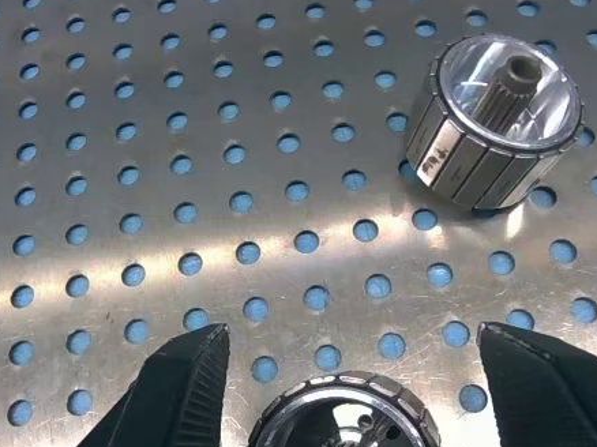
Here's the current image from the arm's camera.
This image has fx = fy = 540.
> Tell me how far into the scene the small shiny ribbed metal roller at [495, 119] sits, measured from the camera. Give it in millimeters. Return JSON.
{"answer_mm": 148}
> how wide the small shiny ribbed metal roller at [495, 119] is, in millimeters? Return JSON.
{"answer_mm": 44}
